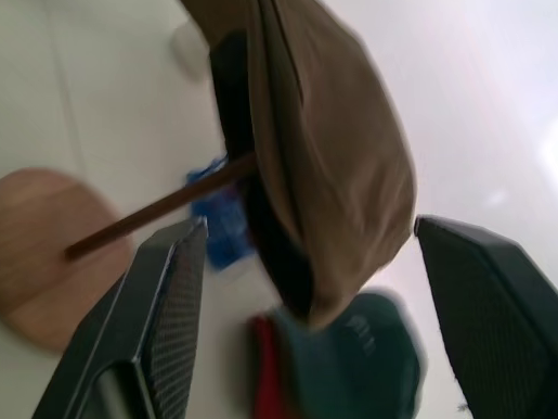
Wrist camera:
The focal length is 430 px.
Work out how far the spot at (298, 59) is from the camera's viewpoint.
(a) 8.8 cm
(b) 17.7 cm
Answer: b
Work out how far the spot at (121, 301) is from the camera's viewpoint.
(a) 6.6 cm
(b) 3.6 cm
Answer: a
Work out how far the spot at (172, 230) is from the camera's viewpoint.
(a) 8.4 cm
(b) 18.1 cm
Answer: a
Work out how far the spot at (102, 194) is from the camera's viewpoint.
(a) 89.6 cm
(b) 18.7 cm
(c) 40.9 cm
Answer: c
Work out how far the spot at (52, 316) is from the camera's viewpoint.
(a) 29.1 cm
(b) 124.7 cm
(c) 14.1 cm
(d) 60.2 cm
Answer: a
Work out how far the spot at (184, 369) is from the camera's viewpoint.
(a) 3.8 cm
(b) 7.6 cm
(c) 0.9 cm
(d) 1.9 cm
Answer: b
